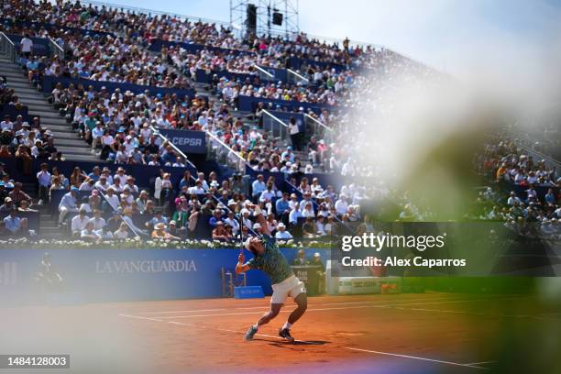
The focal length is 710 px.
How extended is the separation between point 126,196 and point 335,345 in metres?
14.2

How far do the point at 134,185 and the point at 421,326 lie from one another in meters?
14.4

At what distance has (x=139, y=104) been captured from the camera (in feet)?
107

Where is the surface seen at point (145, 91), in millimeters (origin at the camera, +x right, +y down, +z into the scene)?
(-6582, -4663, 34750)

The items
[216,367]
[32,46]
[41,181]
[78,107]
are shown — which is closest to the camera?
[216,367]

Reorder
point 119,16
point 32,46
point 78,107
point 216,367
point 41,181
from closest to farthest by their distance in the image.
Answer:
1. point 216,367
2. point 41,181
3. point 78,107
4. point 32,46
5. point 119,16

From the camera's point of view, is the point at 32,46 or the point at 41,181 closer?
the point at 41,181

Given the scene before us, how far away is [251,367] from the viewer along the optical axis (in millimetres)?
10430

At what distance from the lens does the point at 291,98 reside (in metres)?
42.6

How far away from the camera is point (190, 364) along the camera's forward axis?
10664 millimetres

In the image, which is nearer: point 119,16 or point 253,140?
point 253,140

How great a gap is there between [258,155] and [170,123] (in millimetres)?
4329

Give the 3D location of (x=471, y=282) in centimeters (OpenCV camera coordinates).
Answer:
(726, 364, 2711)

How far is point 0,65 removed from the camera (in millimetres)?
35719

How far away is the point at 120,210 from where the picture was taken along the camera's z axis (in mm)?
24734

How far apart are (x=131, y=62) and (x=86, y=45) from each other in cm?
246

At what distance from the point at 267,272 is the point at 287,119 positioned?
84.8 feet

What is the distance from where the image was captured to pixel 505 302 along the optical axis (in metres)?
21.6

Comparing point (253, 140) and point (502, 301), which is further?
point (253, 140)

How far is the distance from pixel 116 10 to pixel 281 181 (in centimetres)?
2138

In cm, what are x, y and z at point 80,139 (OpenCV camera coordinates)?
(-845, -199, 3011)

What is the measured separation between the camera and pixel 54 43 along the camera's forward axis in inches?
1423

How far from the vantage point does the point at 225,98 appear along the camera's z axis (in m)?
40.3
